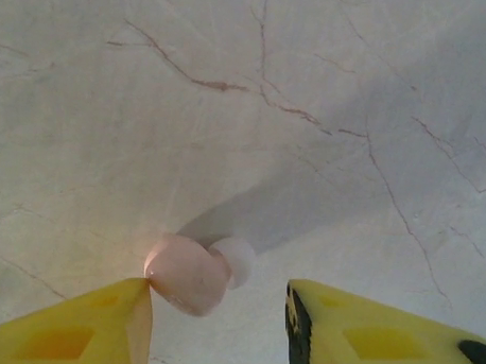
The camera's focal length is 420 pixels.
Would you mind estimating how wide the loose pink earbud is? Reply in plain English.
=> About 1.6 cm.
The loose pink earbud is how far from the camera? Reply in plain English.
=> 9.4 cm.
